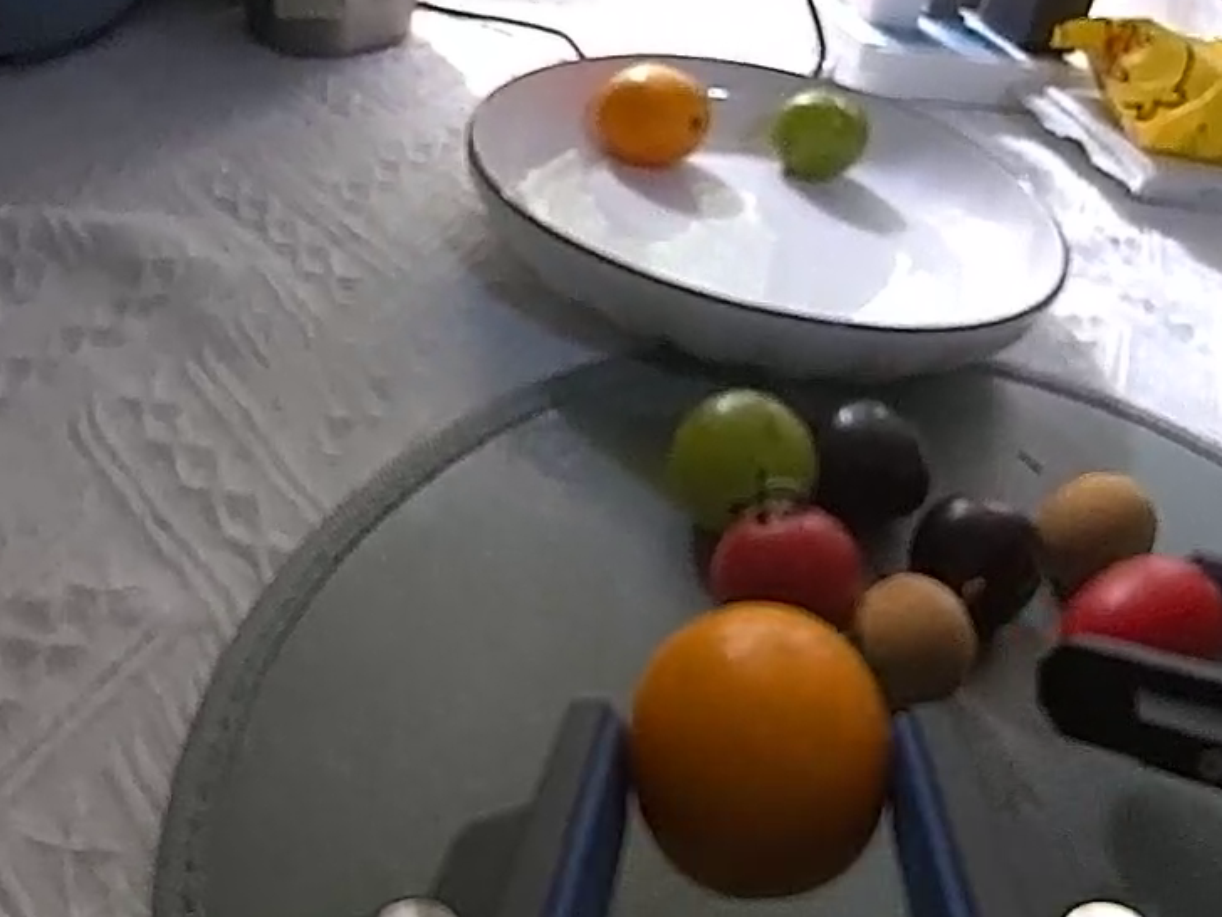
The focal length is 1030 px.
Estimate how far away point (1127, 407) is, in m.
0.289
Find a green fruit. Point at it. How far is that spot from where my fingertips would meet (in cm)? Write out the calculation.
Where the fingertips would meet: at (746, 749), depth ~ 13.1 cm
Green fruit: at (742, 447), depth ~ 19.7 cm
Forward = object depth - fingertip depth = 19.7 - 13.1 = 6.6 cm
Right of the fingertips ~ -0.1 cm
Down from the fingertips ~ -4.1 cm
Straight-line distance = sqrt(forward**2 + right**2 + down**2) = sqrt(6.6**2 + (-0.1)**2 + (-4.1)**2) = 7.8 cm
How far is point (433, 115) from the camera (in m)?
0.331
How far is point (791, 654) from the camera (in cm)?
11.5
